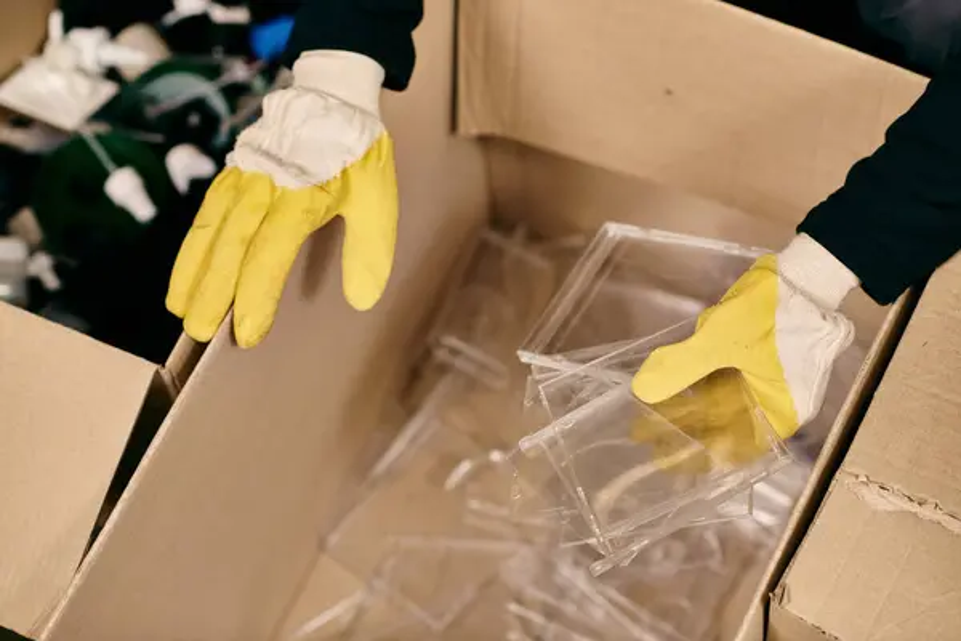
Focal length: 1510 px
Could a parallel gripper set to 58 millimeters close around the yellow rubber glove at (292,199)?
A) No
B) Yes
A
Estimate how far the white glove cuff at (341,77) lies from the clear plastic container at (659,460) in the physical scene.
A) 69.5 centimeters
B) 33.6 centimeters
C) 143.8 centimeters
B
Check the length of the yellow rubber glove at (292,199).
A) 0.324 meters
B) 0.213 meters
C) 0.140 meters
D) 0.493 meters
B
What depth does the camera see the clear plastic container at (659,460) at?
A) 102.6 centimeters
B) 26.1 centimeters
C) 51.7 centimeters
A
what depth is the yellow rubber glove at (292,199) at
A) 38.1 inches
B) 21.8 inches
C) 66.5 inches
A
